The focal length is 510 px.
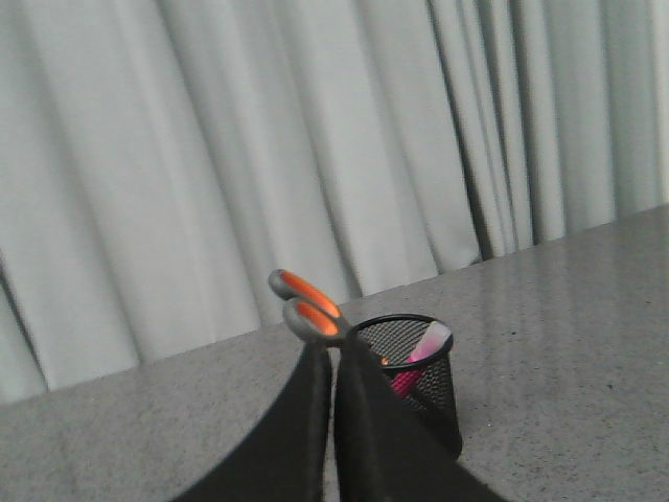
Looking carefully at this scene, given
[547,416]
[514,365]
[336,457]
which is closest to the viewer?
[336,457]

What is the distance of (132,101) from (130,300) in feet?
0.810

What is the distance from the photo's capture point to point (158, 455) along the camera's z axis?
18.57 inches

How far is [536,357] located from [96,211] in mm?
526

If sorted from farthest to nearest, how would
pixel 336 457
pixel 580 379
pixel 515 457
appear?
pixel 580 379
pixel 515 457
pixel 336 457

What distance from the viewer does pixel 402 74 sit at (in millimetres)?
759

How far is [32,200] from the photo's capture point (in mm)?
582

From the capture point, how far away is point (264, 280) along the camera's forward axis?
72.1cm

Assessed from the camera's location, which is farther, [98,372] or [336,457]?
[98,372]

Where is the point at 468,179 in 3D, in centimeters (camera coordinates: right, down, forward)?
(21.5, -8.2, 83.2)

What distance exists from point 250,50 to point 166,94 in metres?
0.118

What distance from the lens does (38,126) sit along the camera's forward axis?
0.578 meters

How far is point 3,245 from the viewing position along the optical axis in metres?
0.581

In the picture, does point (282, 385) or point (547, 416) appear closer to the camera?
point (547, 416)

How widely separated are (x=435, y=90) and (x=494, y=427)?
0.505 meters

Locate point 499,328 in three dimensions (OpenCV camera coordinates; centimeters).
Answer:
(18.8, 11.3, 59.5)

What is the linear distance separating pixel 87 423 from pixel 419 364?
0.382 metres

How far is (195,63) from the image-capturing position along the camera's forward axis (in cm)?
65.5

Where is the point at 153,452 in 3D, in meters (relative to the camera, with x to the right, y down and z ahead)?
(-0.167, 0.204, 0.478)

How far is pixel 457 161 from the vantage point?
80.4 centimetres

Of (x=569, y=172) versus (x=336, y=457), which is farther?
(x=569, y=172)

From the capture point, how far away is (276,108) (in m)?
0.673

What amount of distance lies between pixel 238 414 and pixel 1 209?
346 millimetres
